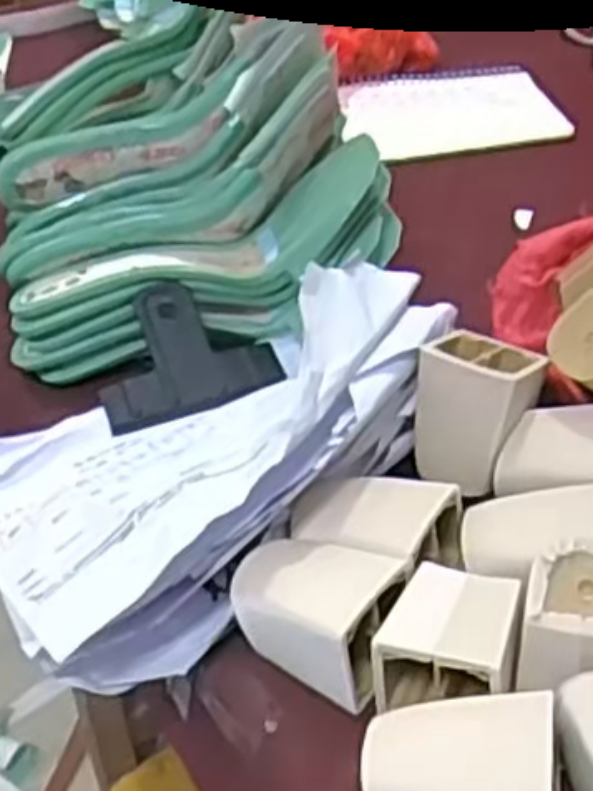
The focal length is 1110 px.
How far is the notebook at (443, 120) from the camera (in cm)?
104.0
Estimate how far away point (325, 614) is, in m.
0.521
